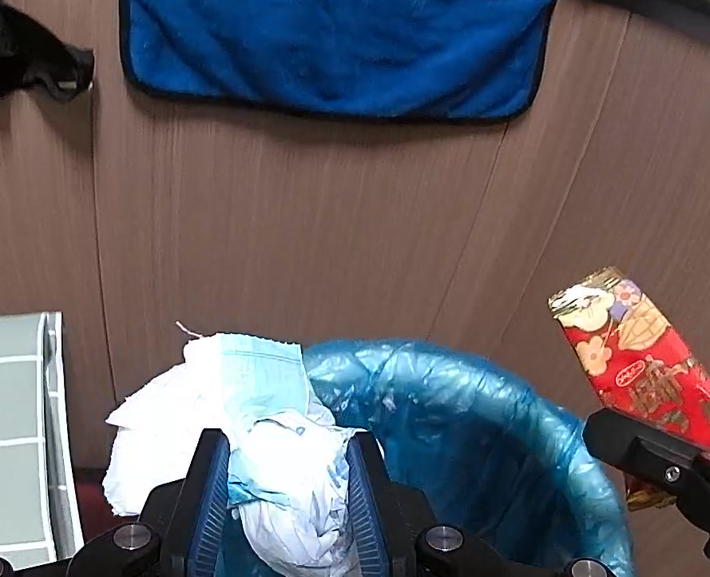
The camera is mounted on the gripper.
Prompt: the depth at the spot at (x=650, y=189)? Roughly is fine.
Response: 340 millimeters

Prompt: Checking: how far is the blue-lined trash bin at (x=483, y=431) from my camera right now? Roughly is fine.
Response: 273 millimeters

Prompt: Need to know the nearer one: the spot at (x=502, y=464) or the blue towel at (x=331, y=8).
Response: The spot at (x=502, y=464)

